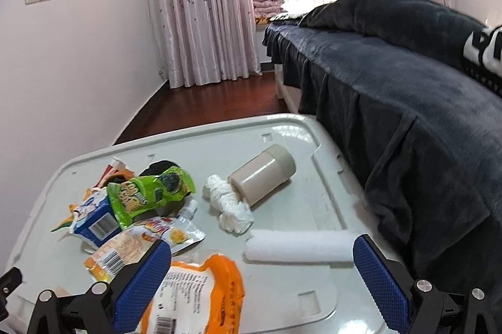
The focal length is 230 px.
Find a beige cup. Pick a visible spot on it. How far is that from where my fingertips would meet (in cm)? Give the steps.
Where the fingertips would meet: pixel (264, 239), depth ≈ 12.9 cm
Beige cup: pixel (263, 177), depth ≈ 27.0 cm
Ahead = object depth − fingertip depth = 27.0 − 12.9 = 14.1 cm
Right of the fingertips ≈ 0.1 cm
Down from the fingertips ≈ -3.7 cm
Total distance = √(ahead² + right² + down²) = √(14.1² + 0.1² + (-3.7)²) = 14.6 cm
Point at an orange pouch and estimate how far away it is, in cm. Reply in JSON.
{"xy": [190, 315], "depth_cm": 15.1}
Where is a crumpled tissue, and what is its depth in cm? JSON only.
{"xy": [231, 206], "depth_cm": 25.0}
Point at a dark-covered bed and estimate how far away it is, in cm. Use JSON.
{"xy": [424, 100], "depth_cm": 17.3}
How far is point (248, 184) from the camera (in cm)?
26.2
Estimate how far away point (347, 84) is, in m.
0.292
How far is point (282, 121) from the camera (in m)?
0.436
